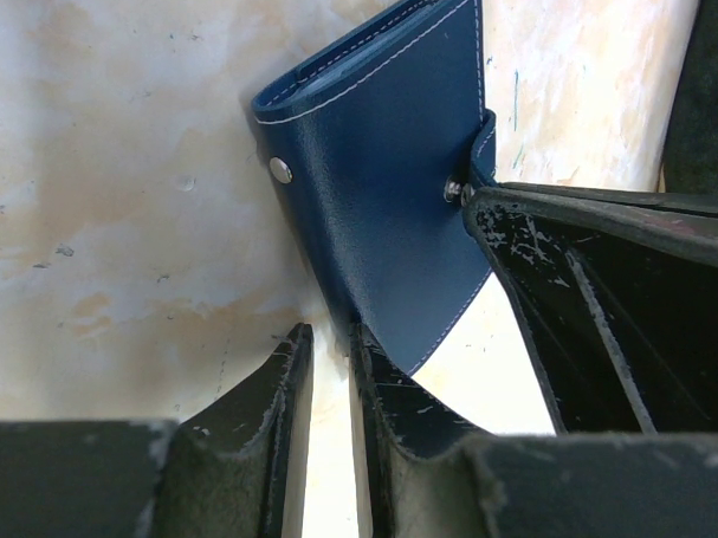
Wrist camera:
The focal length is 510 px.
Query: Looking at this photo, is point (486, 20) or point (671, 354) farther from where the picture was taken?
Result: point (486, 20)
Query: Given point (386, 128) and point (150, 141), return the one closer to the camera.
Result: point (150, 141)
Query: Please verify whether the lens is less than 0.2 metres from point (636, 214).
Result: Yes
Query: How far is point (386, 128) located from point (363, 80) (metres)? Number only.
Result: 0.015
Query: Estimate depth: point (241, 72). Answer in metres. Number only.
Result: 0.111
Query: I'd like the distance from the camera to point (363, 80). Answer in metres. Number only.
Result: 0.119
